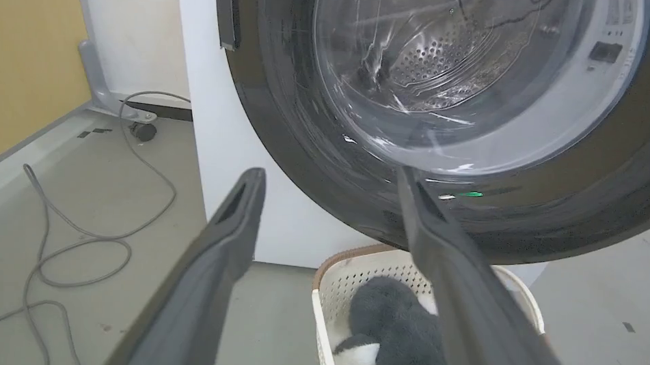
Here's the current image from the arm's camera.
1. Which sits in front relative to the camera, the basket @ (332,265) or the surface at (266,114)?
The surface at (266,114) is in front.
2. How far would I have to move to get from the surface at (381,352) to the surface at (217,171) in a straight line, in cm? A rough figure will do.
35 cm or so.
3. I'd like the distance from the camera to the surface at (145,247). Report lengths in cm. A rough figure will do.
70 cm or so.
4. Which is further into the scene, the surface at (48,230) or the surface at (217,171)?
The surface at (48,230) is further.
5. Give me the depth of the surface at (161,68). Report lengths in cm. A rough figure will do.
Around 100 cm.
